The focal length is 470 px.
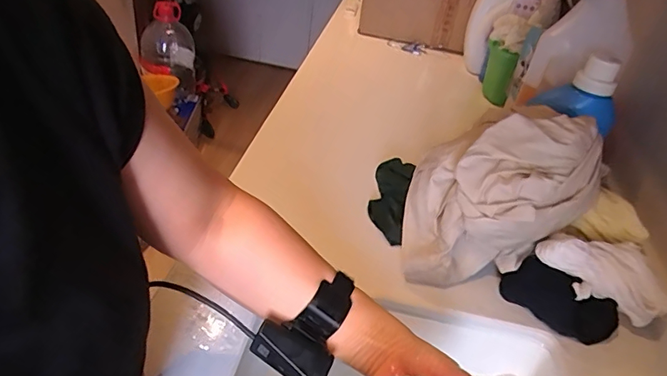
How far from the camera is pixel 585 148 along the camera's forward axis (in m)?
0.537

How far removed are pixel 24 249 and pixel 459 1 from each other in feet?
4.091

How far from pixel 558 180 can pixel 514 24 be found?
60.7 centimetres

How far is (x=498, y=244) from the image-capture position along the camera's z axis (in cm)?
55.2

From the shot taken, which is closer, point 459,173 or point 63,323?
point 63,323

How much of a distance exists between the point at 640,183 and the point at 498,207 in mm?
344

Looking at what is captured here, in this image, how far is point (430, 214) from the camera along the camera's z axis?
59.0 cm

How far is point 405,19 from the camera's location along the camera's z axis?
131.9cm

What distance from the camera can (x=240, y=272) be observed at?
41.4cm

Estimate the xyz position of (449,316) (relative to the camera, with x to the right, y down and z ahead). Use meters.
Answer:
(0.140, 0.155, 0.569)

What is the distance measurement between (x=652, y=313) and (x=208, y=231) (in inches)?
18.97

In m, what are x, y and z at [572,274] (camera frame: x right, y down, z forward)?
(0.275, 0.100, 0.542)

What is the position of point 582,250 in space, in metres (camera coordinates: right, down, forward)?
(0.283, 0.071, 0.534)

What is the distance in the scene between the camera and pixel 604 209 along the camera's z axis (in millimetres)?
586

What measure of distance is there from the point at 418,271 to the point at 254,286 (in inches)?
9.03

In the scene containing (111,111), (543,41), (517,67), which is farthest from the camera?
(517,67)

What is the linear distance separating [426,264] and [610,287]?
20.6cm

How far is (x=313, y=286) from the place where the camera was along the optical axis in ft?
1.396

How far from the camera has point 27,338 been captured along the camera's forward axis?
9.44 inches

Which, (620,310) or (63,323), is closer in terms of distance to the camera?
(63,323)

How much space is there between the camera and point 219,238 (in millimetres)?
412

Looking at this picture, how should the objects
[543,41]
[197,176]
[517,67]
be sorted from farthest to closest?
[517,67], [543,41], [197,176]
